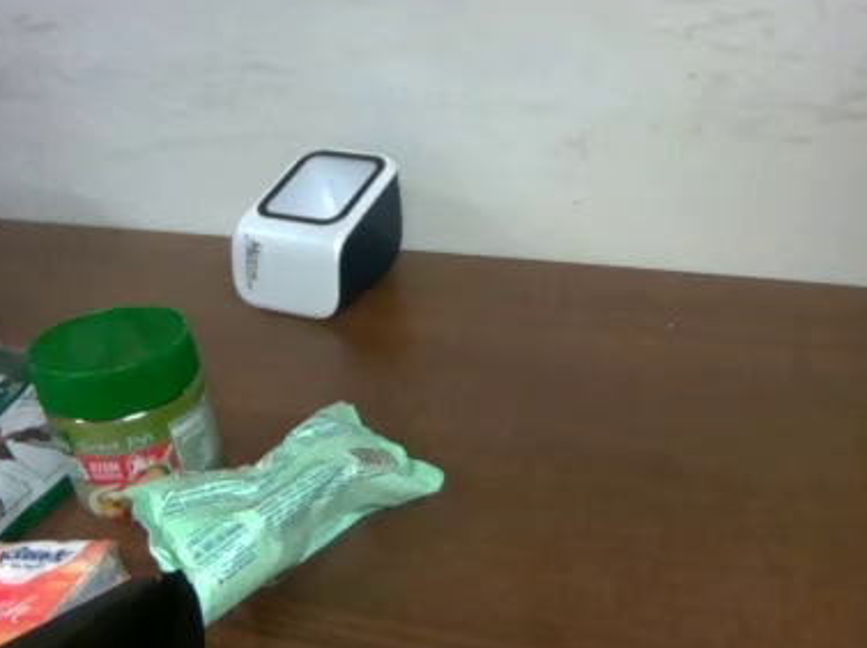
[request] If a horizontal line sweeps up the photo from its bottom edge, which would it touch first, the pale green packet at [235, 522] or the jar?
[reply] the pale green packet
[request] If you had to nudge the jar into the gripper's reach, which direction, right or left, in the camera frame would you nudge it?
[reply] right
